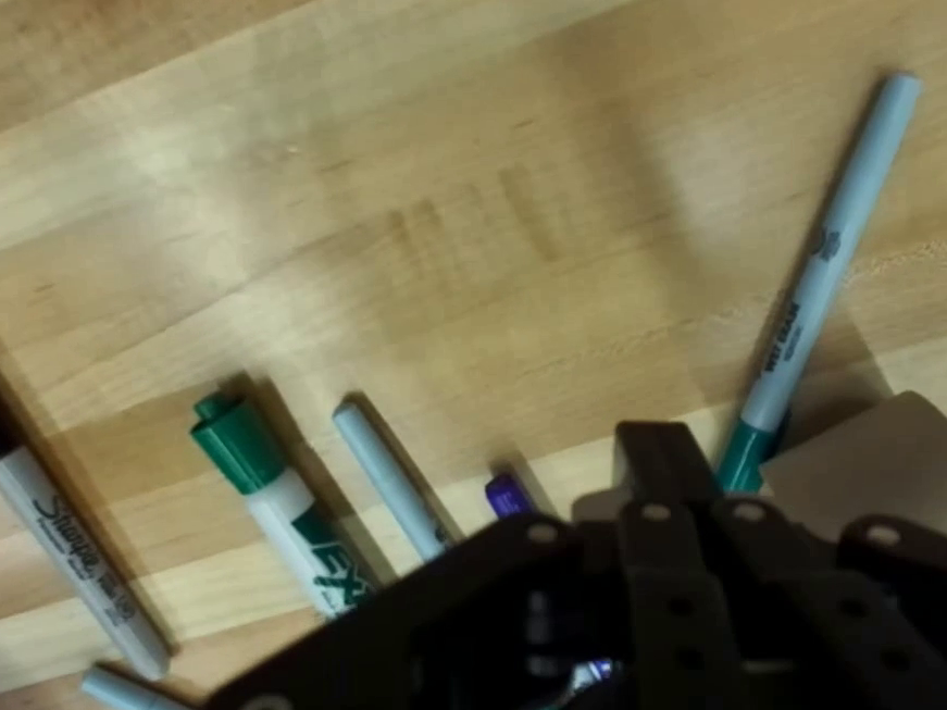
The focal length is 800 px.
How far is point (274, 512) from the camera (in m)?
0.23
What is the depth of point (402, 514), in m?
0.23
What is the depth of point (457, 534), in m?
0.24
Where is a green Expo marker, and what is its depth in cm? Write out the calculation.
Location: (232, 433)
Edges: (256, 519), (304, 484)
Apparent span = √((304 − 256)² + (519 − 484)²) = 59 px
True span ≈ 1.6 cm
Depth = focal length × true span / apparent span = 800 × 1.6 / 59 = 21.7 cm
